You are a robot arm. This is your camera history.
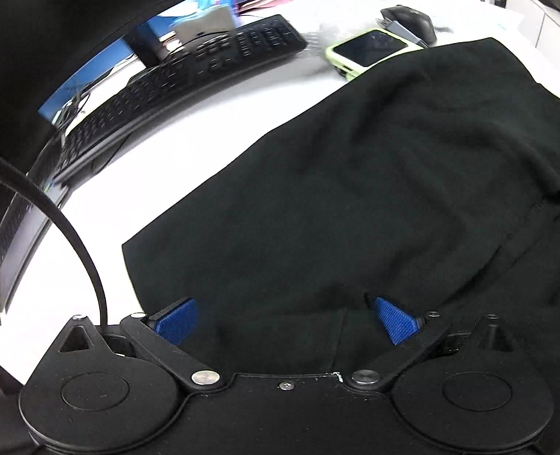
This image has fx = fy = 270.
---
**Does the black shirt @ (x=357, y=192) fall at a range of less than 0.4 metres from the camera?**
Yes.

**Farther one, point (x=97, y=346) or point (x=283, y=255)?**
Point (x=283, y=255).

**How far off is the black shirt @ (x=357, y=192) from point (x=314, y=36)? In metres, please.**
Around 0.257 metres.

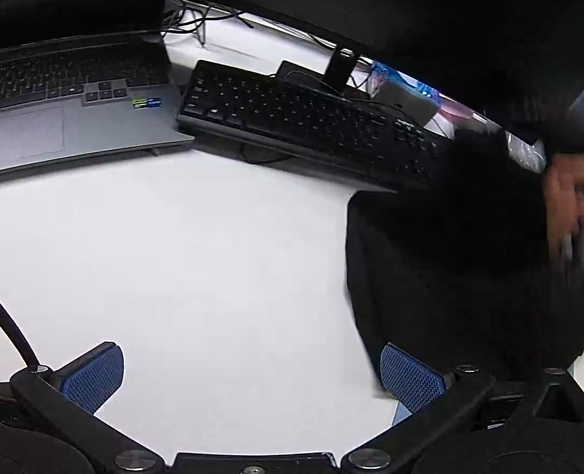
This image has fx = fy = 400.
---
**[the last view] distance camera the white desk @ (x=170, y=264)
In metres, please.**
Around 0.365 metres.

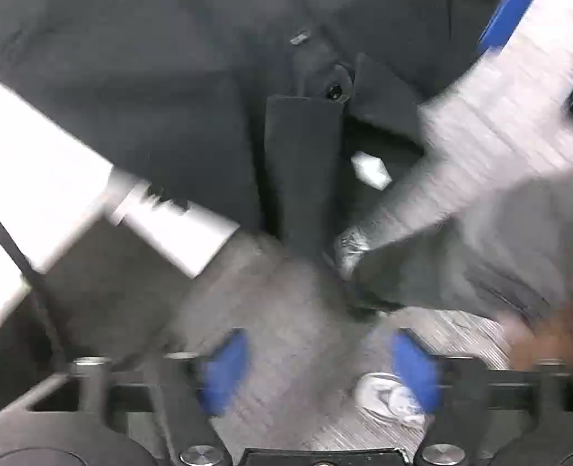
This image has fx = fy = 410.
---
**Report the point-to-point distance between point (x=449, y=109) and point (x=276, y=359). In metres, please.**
Around 0.825 metres.

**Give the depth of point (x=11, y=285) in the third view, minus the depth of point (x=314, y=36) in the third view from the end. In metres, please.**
-0.094 metres.

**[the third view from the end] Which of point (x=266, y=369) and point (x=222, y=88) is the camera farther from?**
Point (x=222, y=88).

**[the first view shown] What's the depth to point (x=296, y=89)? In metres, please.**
Around 0.271 metres.

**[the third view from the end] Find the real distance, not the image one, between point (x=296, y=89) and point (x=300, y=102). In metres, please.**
Around 0.024 metres.

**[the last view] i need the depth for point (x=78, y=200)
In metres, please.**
Around 0.219 metres.

